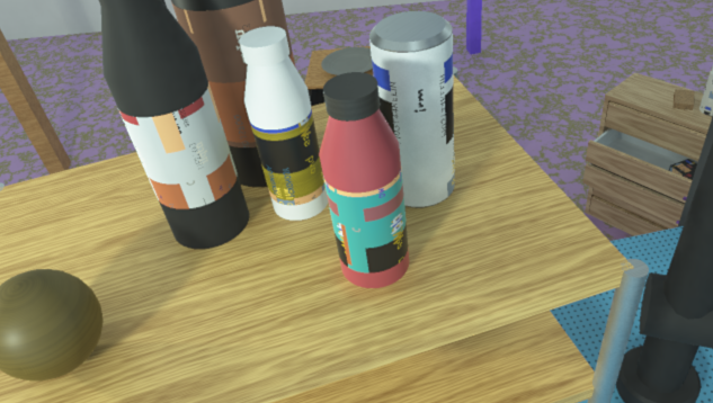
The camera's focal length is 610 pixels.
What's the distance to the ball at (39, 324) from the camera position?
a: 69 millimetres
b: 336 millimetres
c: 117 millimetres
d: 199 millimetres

b: 336 millimetres

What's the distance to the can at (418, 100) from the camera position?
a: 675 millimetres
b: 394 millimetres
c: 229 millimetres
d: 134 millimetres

b: 394 millimetres

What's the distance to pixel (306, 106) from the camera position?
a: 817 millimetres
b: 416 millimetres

b: 416 millimetres

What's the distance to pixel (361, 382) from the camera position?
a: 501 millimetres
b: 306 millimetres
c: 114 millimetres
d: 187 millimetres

a: 501 millimetres

